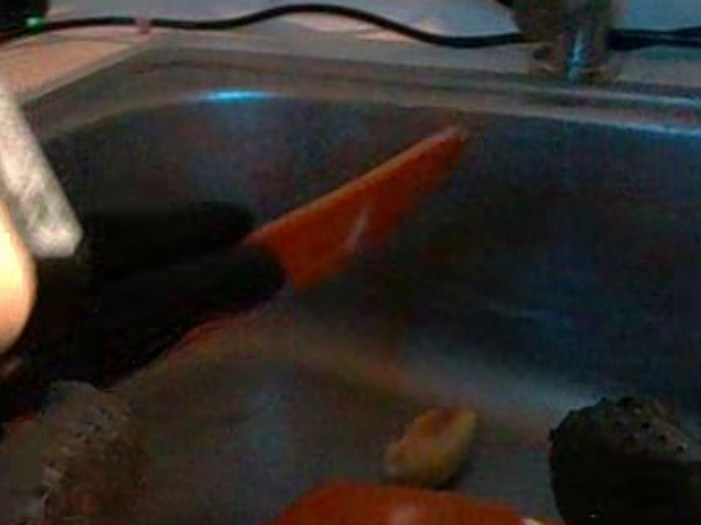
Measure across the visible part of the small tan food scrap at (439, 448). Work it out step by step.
Actual span ≈ 4.6 cm
Endpoints: (388, 448), (470, 448)
Span in the image = 470 − 388 = 82 px
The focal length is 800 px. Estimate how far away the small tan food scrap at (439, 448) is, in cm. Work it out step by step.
Depth = focal length × actual span / span in the image = 800 × 4.6 / 82 = 44.9 cm
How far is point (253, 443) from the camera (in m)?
0.465
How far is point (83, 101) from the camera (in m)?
0.453
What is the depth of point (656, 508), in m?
0.079
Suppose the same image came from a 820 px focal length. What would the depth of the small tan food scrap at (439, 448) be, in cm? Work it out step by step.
Depth = focal length × actual span / span in the image = 820 × 4.6 / 82 = 46.0 cm
